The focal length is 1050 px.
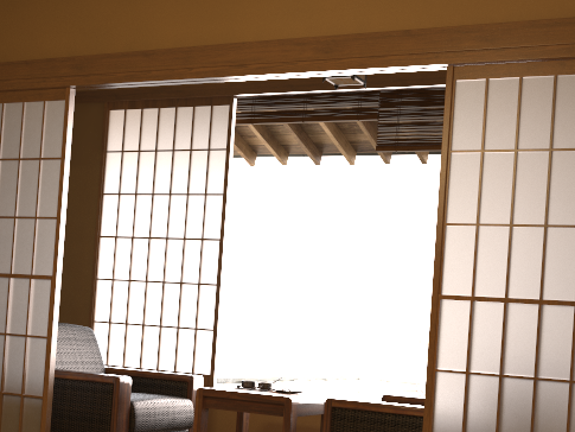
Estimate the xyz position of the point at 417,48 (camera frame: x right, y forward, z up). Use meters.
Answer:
(0.53, 4.40, 0.68)

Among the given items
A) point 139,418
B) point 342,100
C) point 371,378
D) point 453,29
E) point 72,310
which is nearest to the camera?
point 453,29

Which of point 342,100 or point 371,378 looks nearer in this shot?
point 342,100

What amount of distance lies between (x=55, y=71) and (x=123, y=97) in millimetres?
1867

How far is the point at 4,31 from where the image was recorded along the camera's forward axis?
539 cm

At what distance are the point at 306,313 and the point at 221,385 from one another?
452cm

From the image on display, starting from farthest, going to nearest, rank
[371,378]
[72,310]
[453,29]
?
[371,378] → [72,310] → [453,29]

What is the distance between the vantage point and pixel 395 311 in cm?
1249

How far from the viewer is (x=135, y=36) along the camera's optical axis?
5035mm

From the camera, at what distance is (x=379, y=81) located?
6.29 m

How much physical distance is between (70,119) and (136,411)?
1.52m

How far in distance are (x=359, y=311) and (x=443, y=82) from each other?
6826mm

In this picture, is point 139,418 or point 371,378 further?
point 371,378

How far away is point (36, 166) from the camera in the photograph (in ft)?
29.1

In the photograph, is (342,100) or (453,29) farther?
(342,100)

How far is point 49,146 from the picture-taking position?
887cm

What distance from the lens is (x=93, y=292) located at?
699 cm

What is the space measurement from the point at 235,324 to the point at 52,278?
836 centimetres

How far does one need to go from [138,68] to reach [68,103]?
45 centimetres

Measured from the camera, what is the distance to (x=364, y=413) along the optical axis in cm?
468

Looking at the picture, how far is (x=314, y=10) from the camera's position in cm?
465

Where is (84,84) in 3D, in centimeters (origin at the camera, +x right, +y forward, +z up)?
(-98, 512, 63)

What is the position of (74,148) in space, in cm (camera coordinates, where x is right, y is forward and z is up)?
(-147, 722, 46)
